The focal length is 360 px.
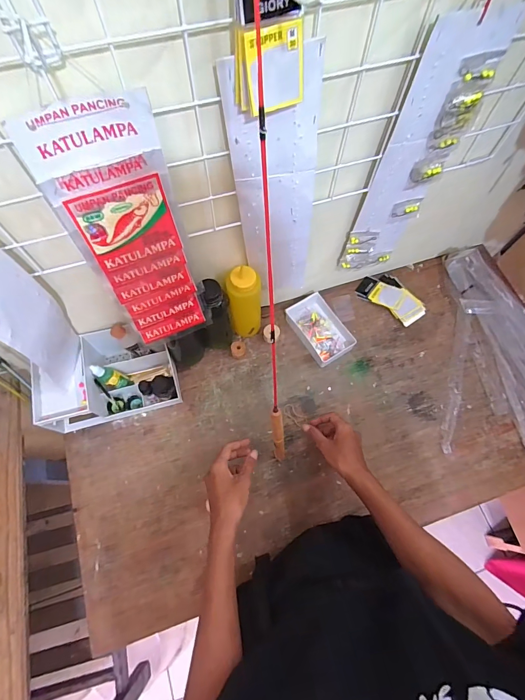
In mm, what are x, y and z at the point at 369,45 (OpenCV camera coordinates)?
(105, -298, 353)

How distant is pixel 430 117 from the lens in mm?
429

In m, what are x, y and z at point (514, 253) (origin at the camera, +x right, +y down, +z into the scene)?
(0.603, -0.232, 0.862)

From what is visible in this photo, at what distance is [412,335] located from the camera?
0.755 meters

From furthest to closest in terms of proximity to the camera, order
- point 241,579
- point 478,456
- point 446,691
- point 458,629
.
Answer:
point 478,456 → point 241,579 → point 458,629 → point 446,691

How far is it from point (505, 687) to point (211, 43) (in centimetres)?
54.7

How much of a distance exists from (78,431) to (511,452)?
0.807 m

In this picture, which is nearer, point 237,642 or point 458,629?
point 458,629

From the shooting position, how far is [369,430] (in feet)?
2.283

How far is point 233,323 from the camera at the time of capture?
0.694 m

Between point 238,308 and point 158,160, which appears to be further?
point 238,308

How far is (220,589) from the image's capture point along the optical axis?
44.4 cm

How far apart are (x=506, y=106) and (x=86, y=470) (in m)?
0.867

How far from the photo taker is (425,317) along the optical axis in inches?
29.99

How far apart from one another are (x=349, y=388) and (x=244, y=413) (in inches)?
8.39

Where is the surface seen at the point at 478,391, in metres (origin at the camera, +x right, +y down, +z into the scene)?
(0.427, 0.082, 0.712)

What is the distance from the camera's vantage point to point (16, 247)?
0.434 m

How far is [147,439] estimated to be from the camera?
0.675m

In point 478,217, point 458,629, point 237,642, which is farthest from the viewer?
point 478,217

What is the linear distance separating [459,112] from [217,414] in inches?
22.89

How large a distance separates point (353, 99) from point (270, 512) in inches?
24.50

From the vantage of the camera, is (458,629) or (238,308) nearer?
(458,629)

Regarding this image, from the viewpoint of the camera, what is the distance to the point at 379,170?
0.492 meters
